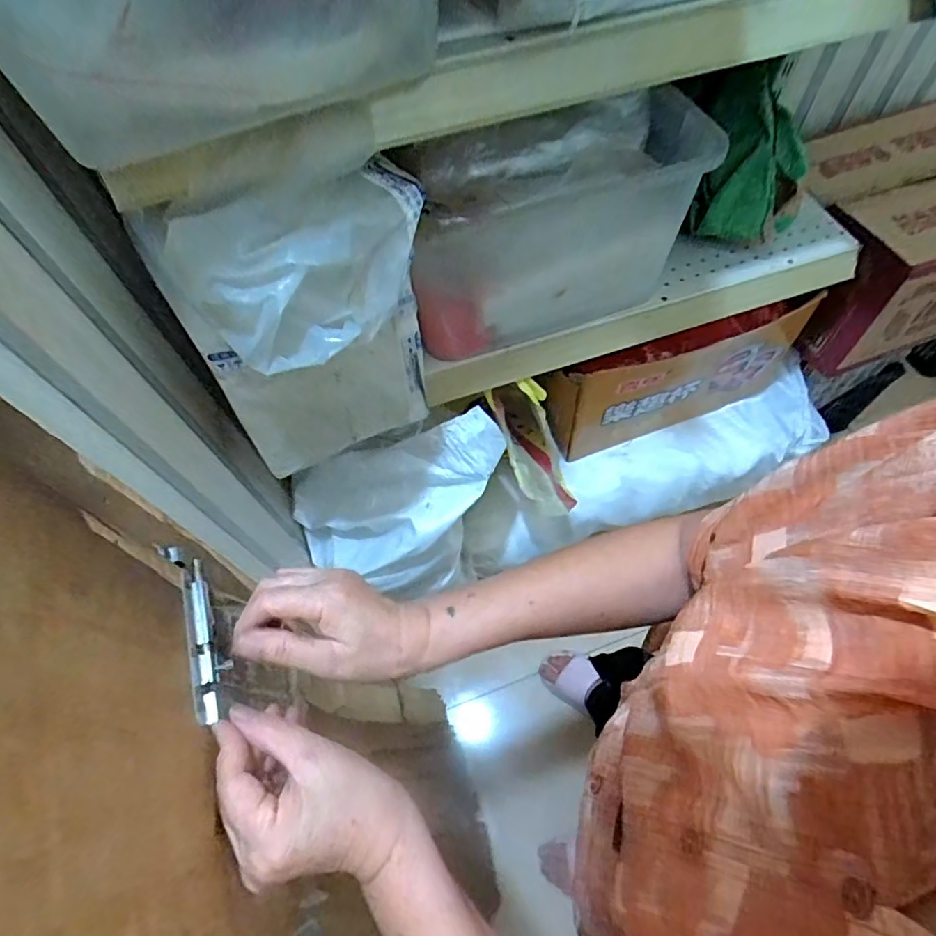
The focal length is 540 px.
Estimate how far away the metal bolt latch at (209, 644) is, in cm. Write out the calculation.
Edges: (193, 558), (210, 728)
Physical size ≈ 10.8 cm
Size in pixels = √((210 - 193)² + (728 - 558)²) = 171 px
Depth = focal length · physical size / size in pixels = 540 · 10.8 / 171 = 34.1 cm
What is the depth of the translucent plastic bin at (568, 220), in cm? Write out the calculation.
Edges: (417, 318), (725, 154)
Physical size ≈ 42.5 cm
Size in pixels = √((725 - 417)² + (318 - 154)²) = 349 px
Depth = focal length · physical size / size in pixels = 540 · 42.5 / 349 = 65.8 cm
